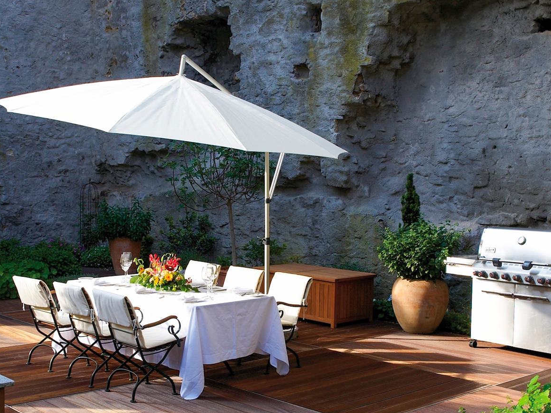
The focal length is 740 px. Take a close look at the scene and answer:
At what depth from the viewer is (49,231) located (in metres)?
14.1

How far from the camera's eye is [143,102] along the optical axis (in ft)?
19.0

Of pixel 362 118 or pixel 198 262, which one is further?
pixel 362 118

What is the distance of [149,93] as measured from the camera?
5.98 m

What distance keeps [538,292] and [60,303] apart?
4653 mm

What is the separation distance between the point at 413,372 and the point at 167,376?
236 centimetres

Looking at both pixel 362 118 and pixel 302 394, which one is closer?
pixel 302 394

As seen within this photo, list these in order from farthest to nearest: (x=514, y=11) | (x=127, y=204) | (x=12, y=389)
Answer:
(x=127, y=204)
(x=514, y=11)
(x=12, y=389)

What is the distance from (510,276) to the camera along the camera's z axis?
7.58m

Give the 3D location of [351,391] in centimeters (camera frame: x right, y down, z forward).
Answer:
(65, 159, 631)

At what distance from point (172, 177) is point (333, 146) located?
22.1 feet

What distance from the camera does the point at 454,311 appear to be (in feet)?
31.7

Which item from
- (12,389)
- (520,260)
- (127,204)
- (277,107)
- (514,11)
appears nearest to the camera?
(12,389)

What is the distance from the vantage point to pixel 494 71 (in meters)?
9.85

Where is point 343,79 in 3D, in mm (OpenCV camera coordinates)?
(956, -1799, 10735)

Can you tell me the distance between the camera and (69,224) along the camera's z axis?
47.2ft

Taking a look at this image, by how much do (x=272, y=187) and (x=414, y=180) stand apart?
3887 mm

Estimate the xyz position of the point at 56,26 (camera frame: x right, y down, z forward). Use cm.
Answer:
(-410, -337, 1385)

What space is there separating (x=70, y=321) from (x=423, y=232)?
4273 millimetres

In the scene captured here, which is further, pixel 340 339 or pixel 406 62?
pixel 406 62

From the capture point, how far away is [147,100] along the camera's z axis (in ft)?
19.2

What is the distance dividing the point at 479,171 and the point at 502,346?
2.66 m

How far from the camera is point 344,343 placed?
8285mm
